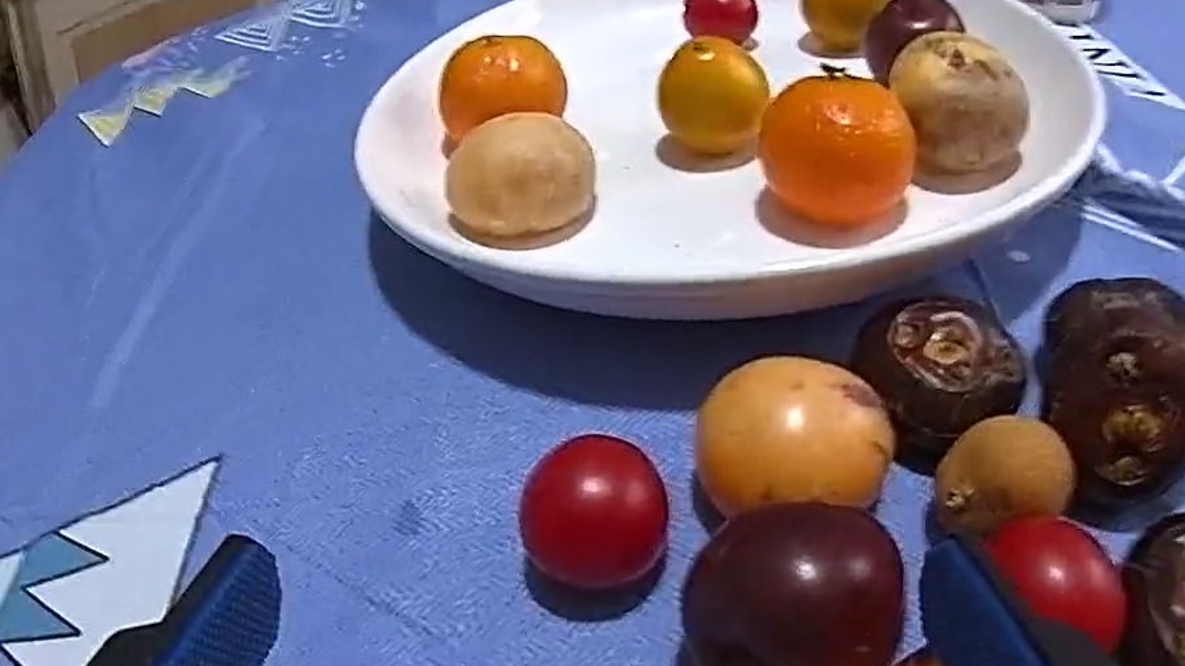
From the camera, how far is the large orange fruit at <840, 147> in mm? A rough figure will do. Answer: About 208 mm.
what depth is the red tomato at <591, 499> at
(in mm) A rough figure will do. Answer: About 151 mm.
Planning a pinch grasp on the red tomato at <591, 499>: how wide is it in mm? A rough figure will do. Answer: About 29 mm.
